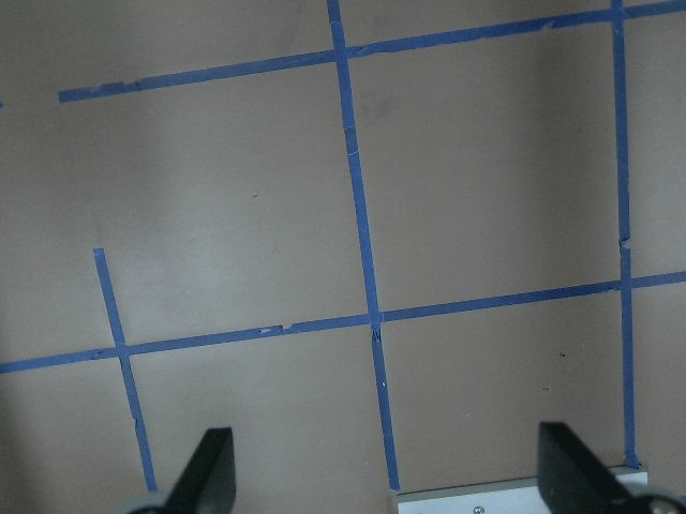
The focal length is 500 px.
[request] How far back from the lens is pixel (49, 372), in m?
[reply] 0.486
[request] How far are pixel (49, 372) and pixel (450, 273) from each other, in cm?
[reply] 40.0
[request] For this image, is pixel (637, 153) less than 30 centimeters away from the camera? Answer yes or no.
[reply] No
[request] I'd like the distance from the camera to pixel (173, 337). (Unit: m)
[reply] 0.480
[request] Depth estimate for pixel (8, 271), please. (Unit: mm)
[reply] 466
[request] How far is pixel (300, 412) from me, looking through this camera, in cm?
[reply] 49.6
